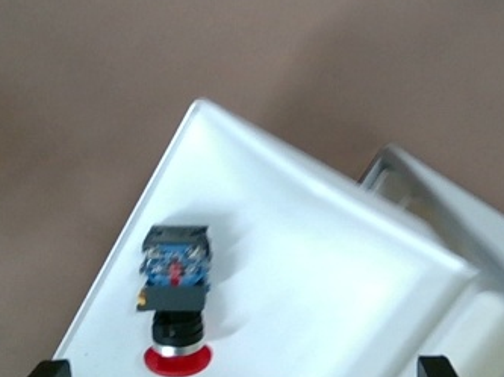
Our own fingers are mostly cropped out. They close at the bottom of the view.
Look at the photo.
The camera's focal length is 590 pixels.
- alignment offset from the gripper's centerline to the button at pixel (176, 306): 46 millimeters left; 39 millimeters down
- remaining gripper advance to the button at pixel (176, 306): 148 millimeters
